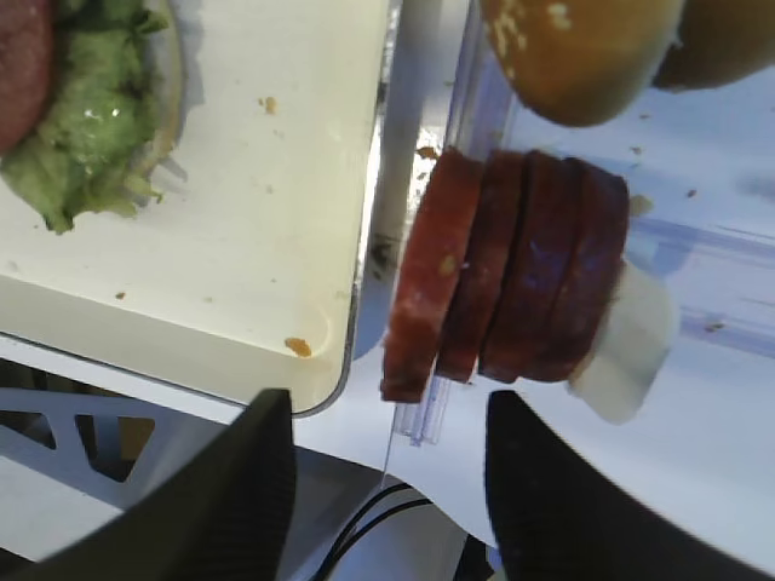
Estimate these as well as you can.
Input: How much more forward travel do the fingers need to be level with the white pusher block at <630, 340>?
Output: About 2.3 centimetres along the axis.
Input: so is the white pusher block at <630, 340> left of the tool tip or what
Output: no
